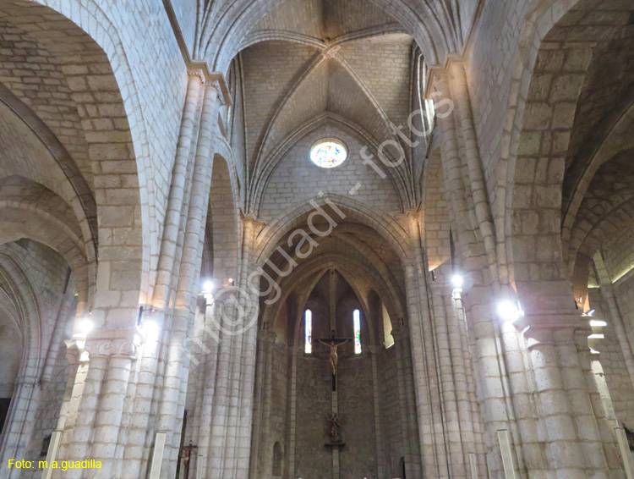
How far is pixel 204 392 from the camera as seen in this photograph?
1195 cm

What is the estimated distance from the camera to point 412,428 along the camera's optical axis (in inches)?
639

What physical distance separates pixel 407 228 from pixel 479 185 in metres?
7.85

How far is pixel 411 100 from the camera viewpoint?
14.8 meters

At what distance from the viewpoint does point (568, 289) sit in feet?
20.0

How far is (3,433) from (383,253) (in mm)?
13547

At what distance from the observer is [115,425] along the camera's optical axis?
5.70 m

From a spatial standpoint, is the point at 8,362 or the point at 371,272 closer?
the point at 8,362

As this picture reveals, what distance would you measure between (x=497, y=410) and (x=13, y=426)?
1345 centimetres

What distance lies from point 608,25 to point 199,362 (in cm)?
1143

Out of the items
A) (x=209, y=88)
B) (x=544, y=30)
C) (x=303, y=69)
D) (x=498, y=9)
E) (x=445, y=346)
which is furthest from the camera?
(x=303, y=69)

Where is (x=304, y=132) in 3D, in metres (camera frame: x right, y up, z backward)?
(-0.43, 3.77, -16.47)

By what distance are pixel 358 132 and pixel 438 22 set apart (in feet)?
23.2

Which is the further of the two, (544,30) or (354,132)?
(354,132)

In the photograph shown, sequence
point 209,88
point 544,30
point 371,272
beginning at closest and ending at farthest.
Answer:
point 544,30 → point 209,88 → point 371,272

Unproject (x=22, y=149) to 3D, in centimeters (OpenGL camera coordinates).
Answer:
(-529, 162, -841)

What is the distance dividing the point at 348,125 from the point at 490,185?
10.2 meters

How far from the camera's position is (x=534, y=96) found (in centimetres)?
573

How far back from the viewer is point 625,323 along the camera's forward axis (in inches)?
508

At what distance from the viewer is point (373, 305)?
21.5 m

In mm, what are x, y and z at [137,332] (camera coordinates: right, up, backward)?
(-2421, -1248, -6305)

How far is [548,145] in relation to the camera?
19.7 feet

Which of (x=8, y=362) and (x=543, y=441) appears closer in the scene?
(x=543, y=441)
